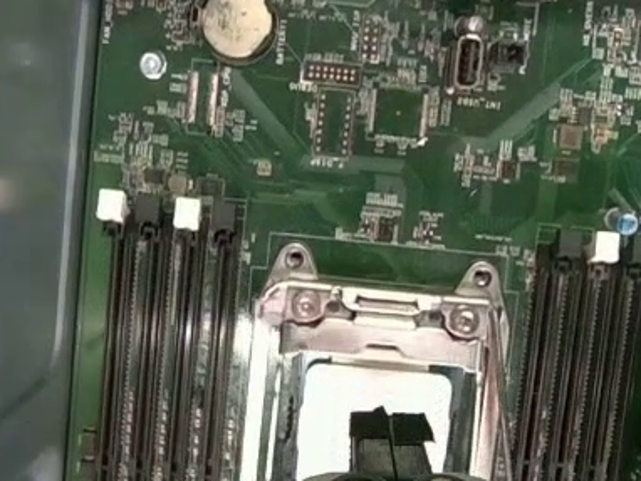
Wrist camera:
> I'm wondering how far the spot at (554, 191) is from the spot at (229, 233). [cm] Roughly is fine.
Straight line: 10 cm.
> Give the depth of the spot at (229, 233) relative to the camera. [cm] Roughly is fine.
The camera is 19 cm from the spot at (229, 233).
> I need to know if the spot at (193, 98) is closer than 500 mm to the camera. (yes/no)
yes
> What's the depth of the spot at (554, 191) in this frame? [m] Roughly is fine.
I'd estimate 0.20 m.
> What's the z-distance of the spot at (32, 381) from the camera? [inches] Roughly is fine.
Depth: 7 in.
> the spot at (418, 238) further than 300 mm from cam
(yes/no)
no
